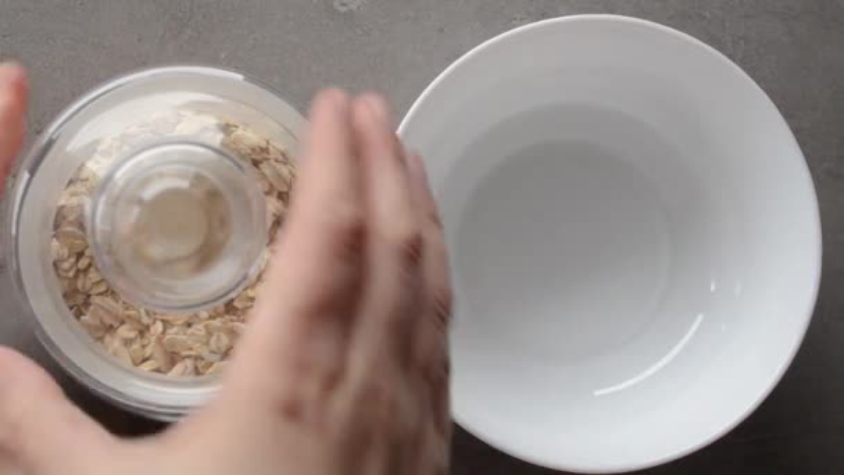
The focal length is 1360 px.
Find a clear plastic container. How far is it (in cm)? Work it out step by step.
Pixel: (115, 200)
Edge pixels: (79, 381), (199, 67)
Size in the image = sqrt((199 - 79)^2 + (381 - 67)^2) = 336 px
Real size ≈ 12.0 cm
Depth = focal length * real size / size in the image = 1360 * 12.0 / 336 = 48.6 cm
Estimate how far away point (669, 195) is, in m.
0.557
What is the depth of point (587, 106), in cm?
54.6
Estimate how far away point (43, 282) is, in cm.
48.5
